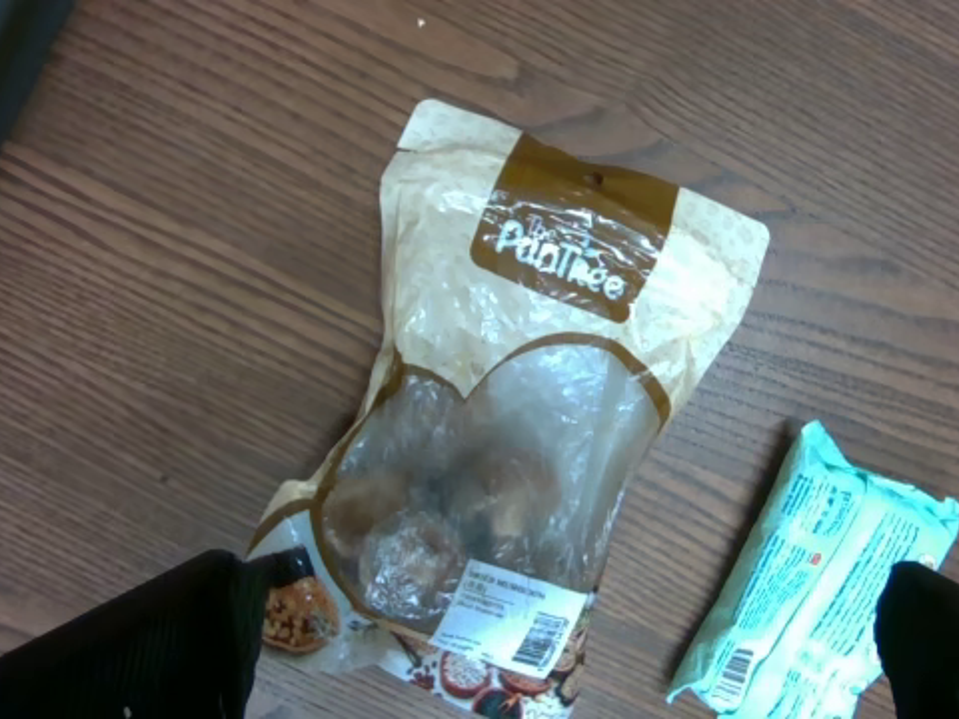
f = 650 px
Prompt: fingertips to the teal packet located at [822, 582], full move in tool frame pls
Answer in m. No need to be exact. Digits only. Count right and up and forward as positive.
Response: [0.10, -0.12, 0.12]

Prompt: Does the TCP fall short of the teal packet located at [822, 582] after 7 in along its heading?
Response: No.

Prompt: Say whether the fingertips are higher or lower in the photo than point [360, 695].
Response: Higher.

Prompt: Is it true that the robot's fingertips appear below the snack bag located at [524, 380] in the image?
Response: Yes.

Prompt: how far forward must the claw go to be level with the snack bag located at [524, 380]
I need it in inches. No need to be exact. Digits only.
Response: 6

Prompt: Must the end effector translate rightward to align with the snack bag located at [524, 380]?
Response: No.

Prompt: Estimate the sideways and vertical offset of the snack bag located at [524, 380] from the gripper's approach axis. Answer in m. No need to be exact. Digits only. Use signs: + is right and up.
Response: [-0.01, -0.04]

